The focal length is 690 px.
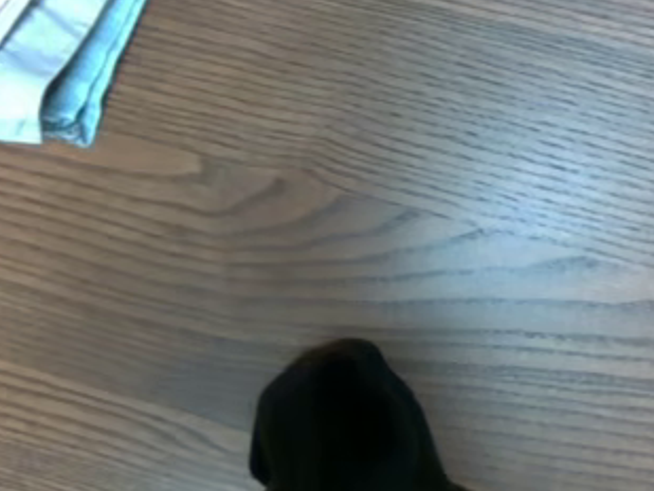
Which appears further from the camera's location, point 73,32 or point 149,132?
point 149,132

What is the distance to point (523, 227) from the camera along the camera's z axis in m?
0.316

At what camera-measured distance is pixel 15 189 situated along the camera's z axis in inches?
12.99

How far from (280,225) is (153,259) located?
6.3 centimetres

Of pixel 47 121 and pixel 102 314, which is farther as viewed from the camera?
pixel 102 314

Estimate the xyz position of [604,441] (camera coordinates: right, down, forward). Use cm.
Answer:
(13.0, 9.2, 31.9)

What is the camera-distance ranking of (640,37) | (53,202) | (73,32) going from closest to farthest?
(73,32) < (640,37) < (53,202)

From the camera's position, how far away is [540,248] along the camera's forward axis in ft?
1.036

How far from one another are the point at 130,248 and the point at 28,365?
0.261 feet

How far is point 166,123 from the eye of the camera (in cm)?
32.3

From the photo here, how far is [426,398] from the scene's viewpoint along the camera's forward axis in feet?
1.061

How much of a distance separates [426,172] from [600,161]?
7.7cm

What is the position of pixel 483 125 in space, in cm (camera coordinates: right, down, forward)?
(7.0, -5.3, 31.4)

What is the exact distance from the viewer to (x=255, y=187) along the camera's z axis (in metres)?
0.322

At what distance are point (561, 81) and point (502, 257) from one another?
82 millimetres

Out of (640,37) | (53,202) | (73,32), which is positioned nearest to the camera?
(73,32)

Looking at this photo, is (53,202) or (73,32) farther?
(53,202)

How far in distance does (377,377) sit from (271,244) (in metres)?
0.079

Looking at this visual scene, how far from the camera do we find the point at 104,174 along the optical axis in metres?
0.327

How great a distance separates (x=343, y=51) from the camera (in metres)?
0.316

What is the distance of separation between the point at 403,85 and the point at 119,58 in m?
0.132

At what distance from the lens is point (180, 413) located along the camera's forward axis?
0.332m

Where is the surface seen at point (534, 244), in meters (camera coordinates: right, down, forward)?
(0.094, 0.000, 0.316)
